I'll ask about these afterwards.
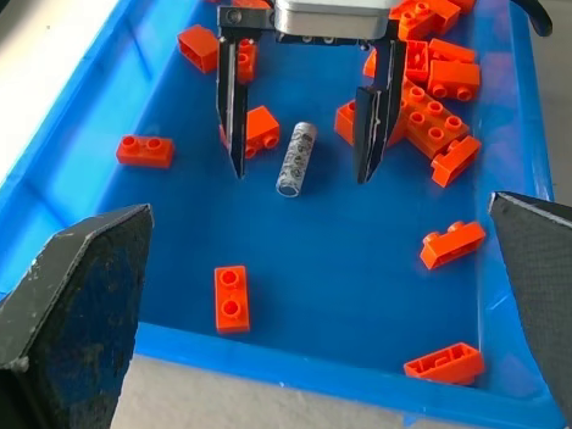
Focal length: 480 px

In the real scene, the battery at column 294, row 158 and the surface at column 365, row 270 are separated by 7 centimeters, point to point.
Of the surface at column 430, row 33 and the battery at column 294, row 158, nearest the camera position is the battery at column 294, row 158.
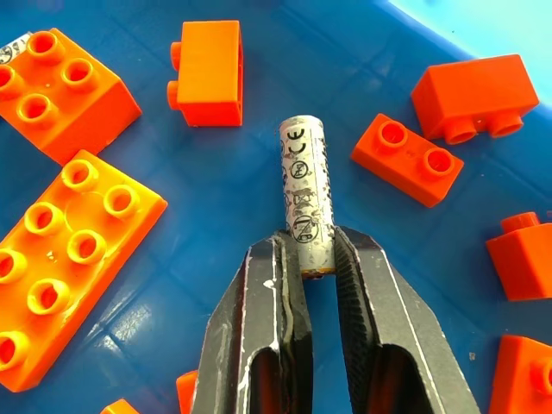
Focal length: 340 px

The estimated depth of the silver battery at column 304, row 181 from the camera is 10 centimeters.
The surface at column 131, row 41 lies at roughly 13 centimeters from the camera.
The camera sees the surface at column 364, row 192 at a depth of 11 centimeters.
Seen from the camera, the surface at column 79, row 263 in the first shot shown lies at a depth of 7 centimeters.
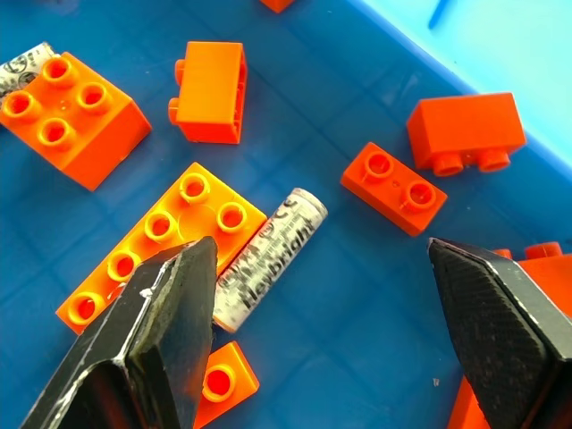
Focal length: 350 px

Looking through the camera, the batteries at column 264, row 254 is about 11 centimeters away.
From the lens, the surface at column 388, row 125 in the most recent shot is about 13 centimeters away.
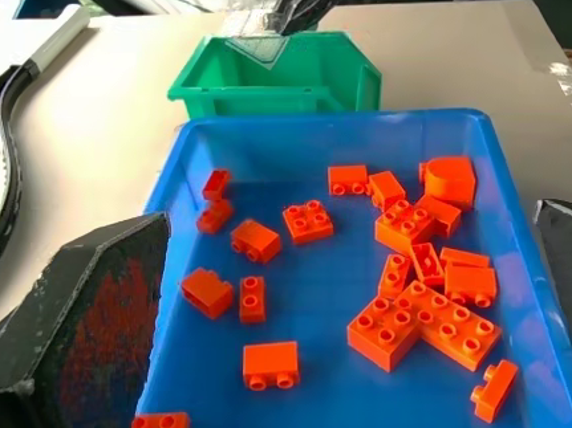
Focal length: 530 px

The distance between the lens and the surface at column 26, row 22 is 72 centimeters.
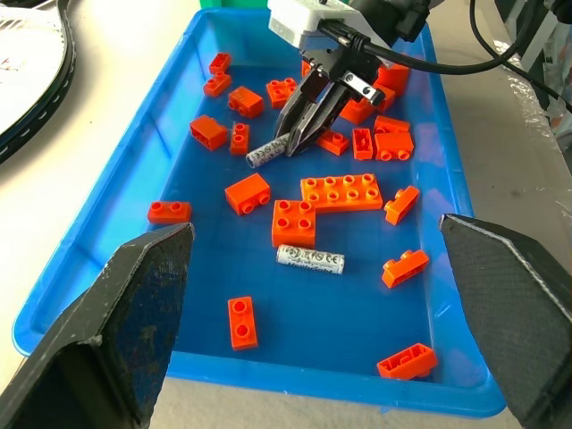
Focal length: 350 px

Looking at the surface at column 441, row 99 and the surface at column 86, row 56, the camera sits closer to the surface at column 441, row 99.
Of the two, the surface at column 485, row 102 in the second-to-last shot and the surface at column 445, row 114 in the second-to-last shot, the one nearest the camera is the surface at column 445, row 114 in the second-to-last shot.
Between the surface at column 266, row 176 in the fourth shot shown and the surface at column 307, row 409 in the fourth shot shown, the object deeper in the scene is the surface at column 266, row 176 in the fourth shot shown.
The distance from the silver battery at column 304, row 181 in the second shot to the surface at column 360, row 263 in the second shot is 3 centimeters.
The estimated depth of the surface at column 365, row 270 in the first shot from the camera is 24 centimeters.
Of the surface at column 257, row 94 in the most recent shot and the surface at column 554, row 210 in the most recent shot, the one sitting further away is the surface at column 257, row 94 in the most recent shot.
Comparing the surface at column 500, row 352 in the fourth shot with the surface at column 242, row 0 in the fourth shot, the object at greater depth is the surface at column 242, row 0 in the fourth shot.
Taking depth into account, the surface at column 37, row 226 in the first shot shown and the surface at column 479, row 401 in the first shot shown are 19 centimeters apart.
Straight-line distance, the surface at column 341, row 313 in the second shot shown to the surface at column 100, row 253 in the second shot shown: 7 centimeters.
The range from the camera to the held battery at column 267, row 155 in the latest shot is 29 centimeters.
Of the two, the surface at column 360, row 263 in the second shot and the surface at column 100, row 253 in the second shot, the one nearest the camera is the surface at column 360, row 263 in the second shot.
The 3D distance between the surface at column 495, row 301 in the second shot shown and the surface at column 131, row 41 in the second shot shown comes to 15 centimeters.
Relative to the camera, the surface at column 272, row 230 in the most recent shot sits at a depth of 24 centimeters.
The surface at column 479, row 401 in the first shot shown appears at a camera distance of 15 centimeters.
